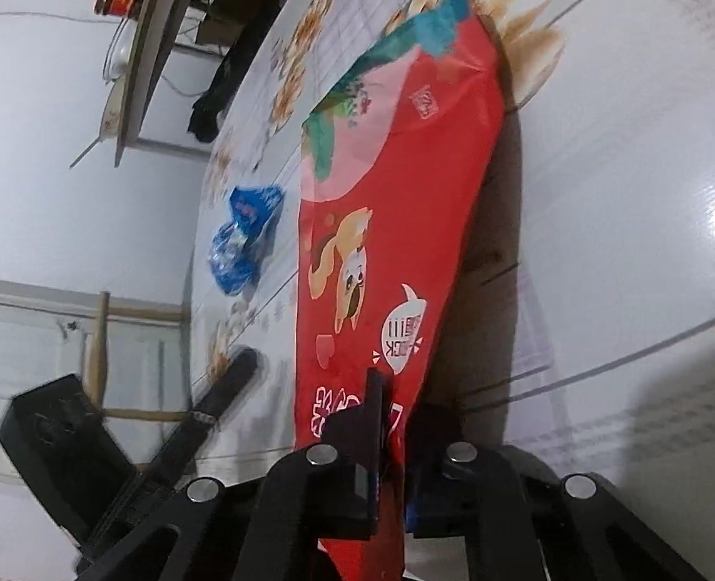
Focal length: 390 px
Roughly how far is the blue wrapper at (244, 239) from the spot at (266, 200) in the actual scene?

Straight line: 1.2 in.

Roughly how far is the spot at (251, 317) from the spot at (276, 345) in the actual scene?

Straight line: 2.3 in.

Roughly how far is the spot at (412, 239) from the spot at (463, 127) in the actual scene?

Straight line: 1.6 in.

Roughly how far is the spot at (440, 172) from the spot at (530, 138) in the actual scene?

Straight line: 1.2 in.

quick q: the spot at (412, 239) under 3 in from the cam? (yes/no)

No.

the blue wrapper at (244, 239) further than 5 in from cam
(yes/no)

Yes.

